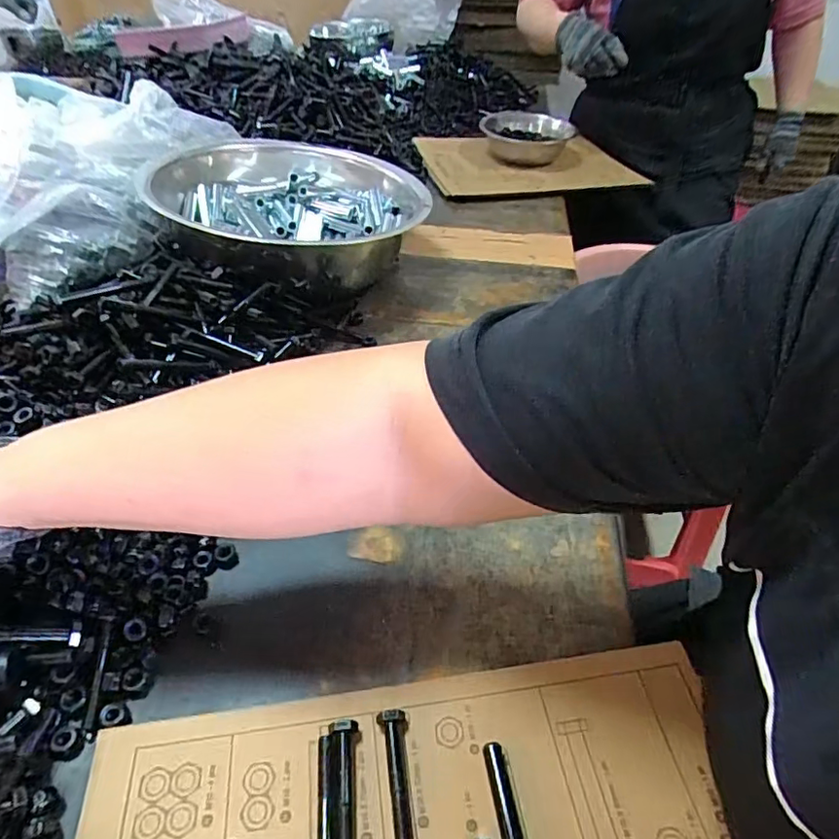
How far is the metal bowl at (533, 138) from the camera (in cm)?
111.2
